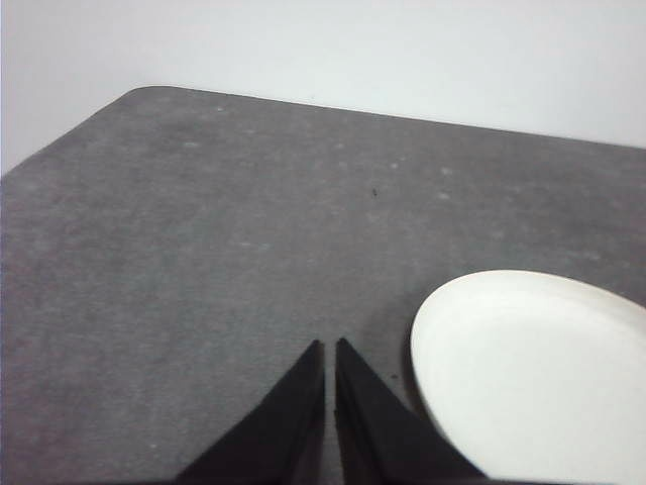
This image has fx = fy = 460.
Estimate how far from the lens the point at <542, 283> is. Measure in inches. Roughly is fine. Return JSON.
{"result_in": 13}
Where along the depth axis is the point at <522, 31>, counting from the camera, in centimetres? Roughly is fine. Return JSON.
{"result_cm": 65}
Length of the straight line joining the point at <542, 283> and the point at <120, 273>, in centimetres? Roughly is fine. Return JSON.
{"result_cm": 30}
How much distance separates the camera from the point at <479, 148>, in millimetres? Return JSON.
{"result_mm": 640}
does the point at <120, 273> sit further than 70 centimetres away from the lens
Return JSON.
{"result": false}
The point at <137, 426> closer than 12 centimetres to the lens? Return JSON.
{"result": false}
